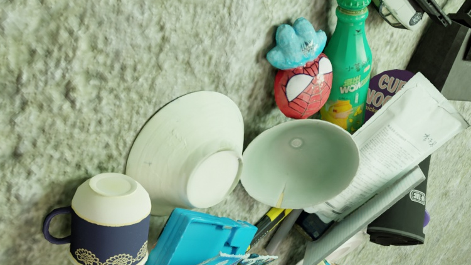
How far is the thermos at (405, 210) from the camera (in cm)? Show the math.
Opposite edges: (429, 155), (422, 244)
Actual size across the view ~ 16.4 cm
Apparent size = sqrt((429 - 422)**2 + (244 - 155)**2) = 89 px
Focal length ~ 580 px
Depth = focal length * actual size / apparent size = 580 * 16.4 / 89 = 106.9 cm
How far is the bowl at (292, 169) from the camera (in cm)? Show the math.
Opposite edges: (242, 162), (359, 162)
Actual size across the view ~ 16.8 cm
Apparent size = 359 - 242 = 117 px
Depth = focal length * actual size / apparent size = 580 * 16.8 / 117 = 83.3 cm
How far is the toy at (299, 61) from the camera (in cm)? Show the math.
Opposite edges: (288, 23), (307, 118)
Actual size across the view ~ 12.5 cm
Apparent size = sqrt((307 - 288)**2 + (118 - 23)**2) = 97 px
Depth = focal length * actual size / apparent size = 580 * 12.5 / 97 = 74.7 cm
